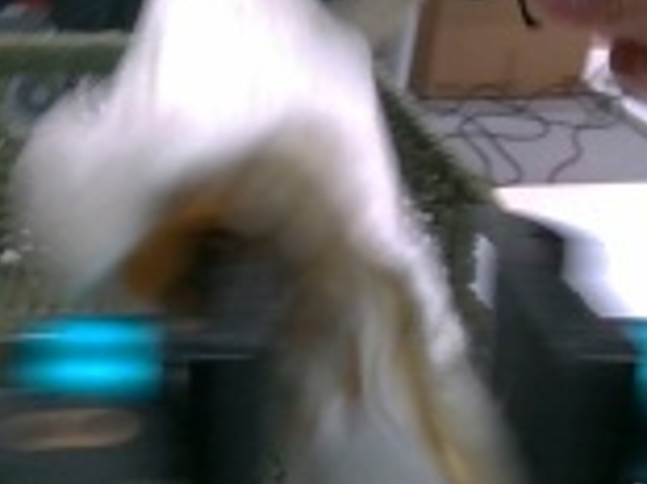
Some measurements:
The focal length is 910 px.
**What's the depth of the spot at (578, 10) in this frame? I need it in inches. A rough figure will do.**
11 inches

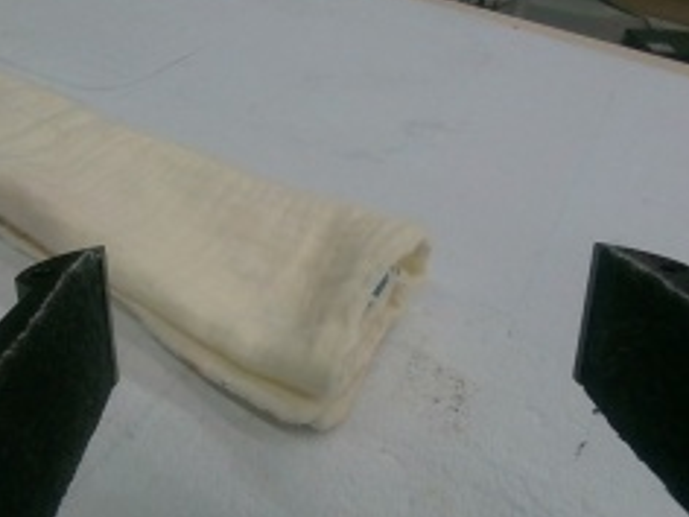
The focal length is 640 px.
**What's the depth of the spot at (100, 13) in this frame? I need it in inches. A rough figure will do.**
14 inches

